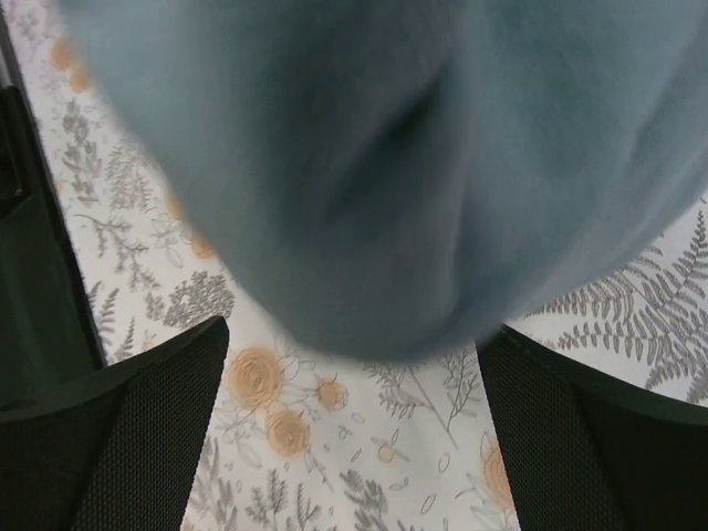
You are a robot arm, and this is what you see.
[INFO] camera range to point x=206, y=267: 31.2 centimetres.
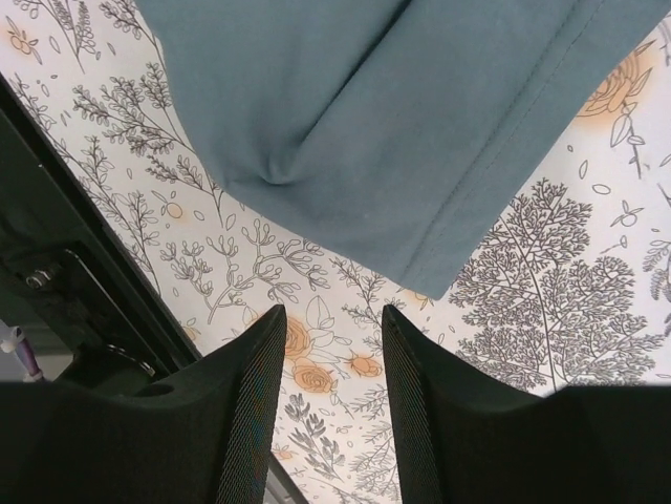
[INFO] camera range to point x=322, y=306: 23.4 centimetres.
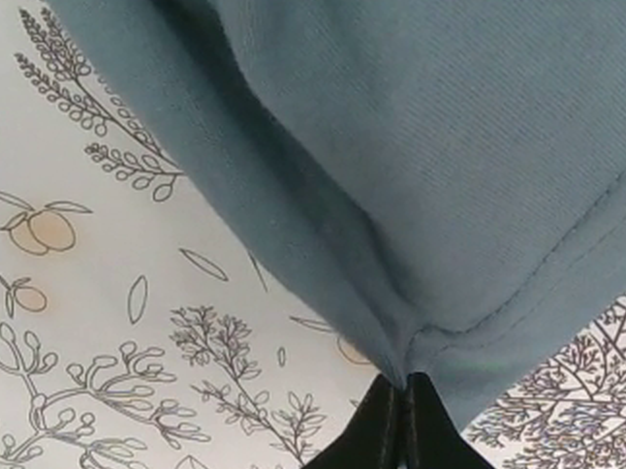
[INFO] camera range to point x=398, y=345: 15.2 centimetres.
